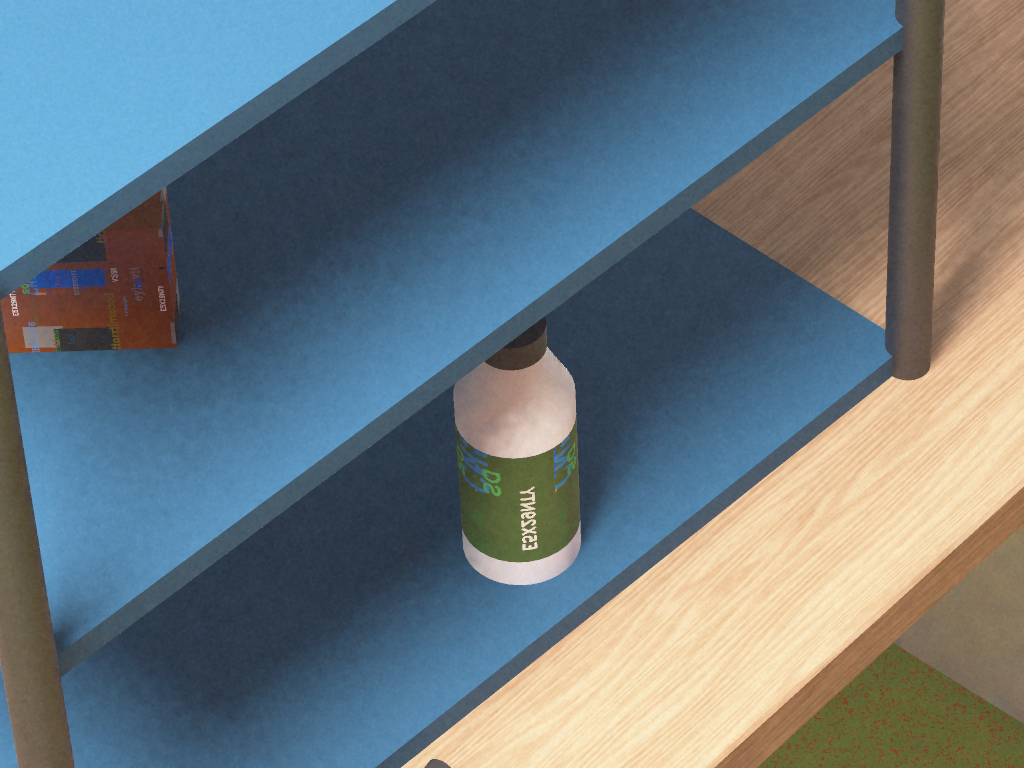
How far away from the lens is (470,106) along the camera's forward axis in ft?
6.426

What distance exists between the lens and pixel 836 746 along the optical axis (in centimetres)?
294.9

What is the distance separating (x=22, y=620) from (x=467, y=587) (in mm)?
369

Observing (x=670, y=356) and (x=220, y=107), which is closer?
(x=220, y=107)

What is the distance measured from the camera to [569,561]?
2041 mm

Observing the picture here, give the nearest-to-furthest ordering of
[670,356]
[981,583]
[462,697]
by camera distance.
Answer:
[462,697]
[670,356]
[981,583]

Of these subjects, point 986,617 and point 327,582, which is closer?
point 327,582

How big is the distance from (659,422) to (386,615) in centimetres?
16.7

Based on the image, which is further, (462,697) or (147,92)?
(462,697)

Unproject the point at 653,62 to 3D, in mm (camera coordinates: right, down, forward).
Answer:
(61, -137, 1974)

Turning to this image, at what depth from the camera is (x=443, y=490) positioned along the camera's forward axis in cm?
207.8

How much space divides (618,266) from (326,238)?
30.0 cm

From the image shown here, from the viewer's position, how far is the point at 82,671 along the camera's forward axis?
2.010 m

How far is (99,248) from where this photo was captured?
1.822 m

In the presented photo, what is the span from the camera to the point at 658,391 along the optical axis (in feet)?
6.946

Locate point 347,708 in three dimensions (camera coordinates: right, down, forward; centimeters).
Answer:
(-7.1, 14.0, 199.0)

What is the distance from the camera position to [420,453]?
2.095 m

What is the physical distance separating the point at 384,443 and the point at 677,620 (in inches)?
6.50

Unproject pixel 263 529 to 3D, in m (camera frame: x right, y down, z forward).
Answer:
(-0.111, 0.065, 2.065)

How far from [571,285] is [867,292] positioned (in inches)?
12.61

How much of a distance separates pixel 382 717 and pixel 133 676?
11.2 centimetres

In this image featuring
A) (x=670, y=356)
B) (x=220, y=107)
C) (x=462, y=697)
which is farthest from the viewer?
(x=670, y=356)

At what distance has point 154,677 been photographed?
2006 millimetres
